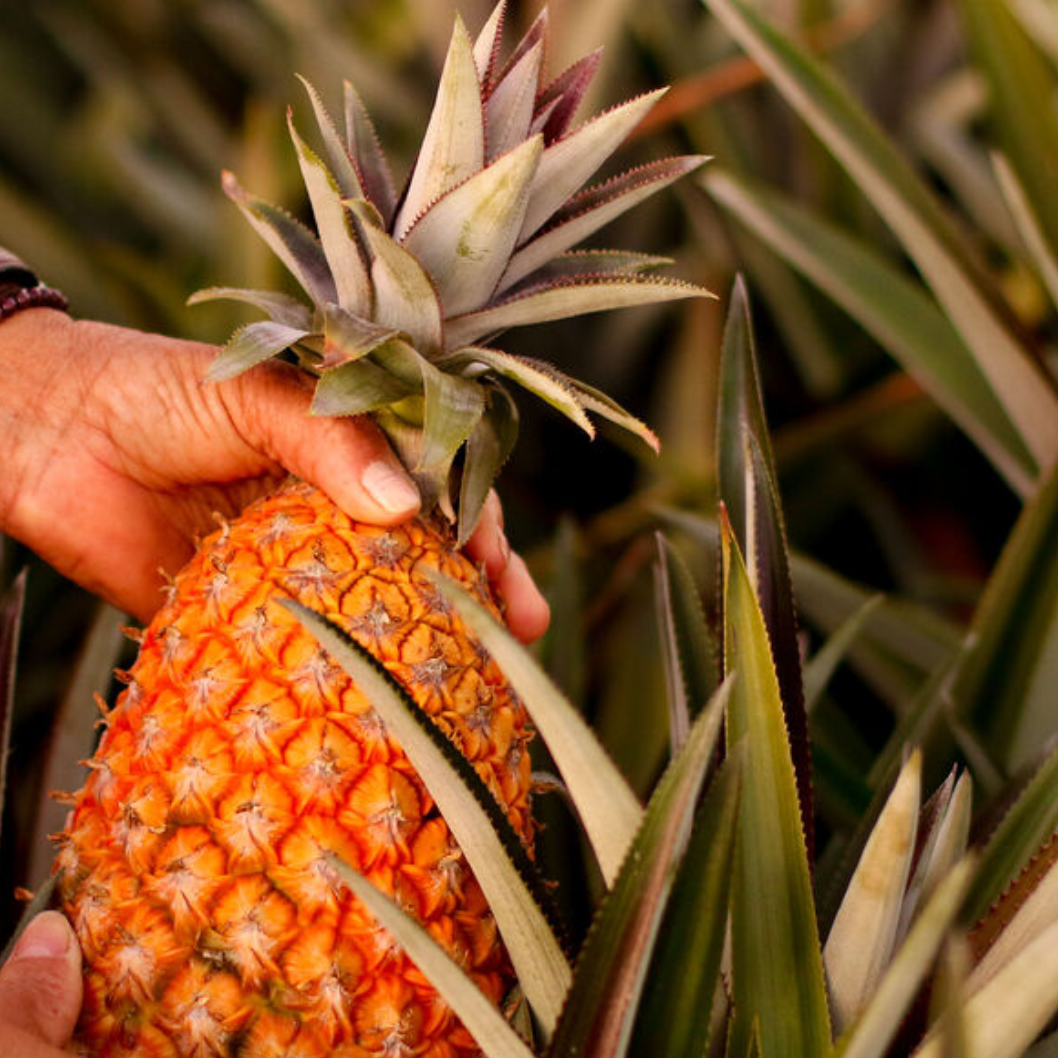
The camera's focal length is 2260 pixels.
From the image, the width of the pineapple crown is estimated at 11.8 centimeters.
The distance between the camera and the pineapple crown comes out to 56.3 centimeters.
